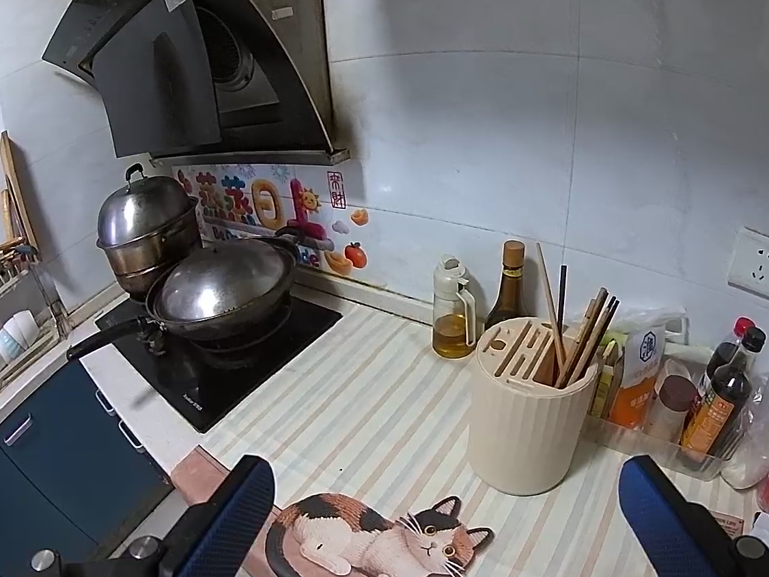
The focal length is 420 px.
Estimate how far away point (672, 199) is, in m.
0.50
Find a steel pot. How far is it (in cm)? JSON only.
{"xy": [147, 228], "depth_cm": 80.6}
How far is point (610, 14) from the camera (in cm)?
38.9
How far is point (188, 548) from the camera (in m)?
0.07
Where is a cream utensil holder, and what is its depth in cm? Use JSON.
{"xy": [526, 425], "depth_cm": 45.4}
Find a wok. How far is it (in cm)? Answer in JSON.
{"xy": [230, 289], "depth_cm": 70.8}
